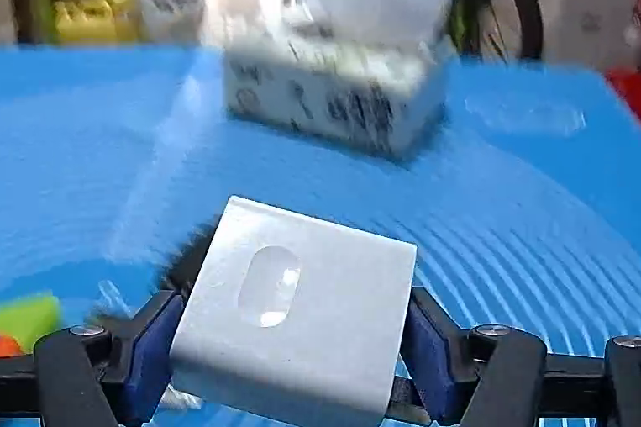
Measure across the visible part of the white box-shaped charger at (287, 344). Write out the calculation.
Real size ≈ 4.1 cm
Opposite edges: (268, 417), (322, 220)
Size in pixels = sqrt((322 - 268)^2 + (417 - 220)^2) = 204 px
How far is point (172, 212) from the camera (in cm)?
32.7
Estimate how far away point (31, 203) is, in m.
0.329
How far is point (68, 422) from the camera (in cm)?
7.0
